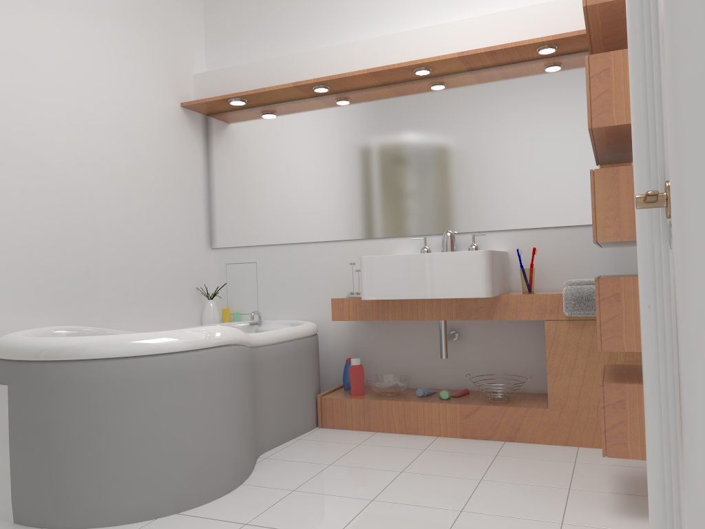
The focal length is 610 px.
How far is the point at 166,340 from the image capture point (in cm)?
221

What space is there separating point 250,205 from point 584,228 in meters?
2.02

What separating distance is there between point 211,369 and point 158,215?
1.56 meters

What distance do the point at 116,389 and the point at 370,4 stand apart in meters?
2.63

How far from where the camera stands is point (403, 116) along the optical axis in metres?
3.52

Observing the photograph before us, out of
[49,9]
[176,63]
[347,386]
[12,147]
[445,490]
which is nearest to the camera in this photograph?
[445,490]

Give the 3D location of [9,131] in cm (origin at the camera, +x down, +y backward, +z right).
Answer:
(-60, -273, -154)

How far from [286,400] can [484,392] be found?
999mm

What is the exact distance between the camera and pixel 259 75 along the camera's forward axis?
3752 millimetres

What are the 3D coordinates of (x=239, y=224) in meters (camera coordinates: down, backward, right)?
(-0.26, -3.96, -0.73)

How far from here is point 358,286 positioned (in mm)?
3643

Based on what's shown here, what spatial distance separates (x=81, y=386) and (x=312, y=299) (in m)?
1.81

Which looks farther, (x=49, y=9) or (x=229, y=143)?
(x=229, y=143)

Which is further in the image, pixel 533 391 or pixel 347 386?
pixel 347 386

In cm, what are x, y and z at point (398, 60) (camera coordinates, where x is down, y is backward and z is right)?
(-113, -339, 25)

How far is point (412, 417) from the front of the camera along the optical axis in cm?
313

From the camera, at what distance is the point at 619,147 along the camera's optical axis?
2.40 metres

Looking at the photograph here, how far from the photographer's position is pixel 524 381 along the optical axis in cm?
300

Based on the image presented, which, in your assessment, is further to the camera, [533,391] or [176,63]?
[176,63]

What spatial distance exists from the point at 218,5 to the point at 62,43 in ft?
4.31

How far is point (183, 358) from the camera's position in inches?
88.1

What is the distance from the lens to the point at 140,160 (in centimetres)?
348

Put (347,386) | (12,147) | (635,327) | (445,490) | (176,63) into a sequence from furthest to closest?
(176,63) > (347,386) > (12,147) > (445,490) > (635,327)
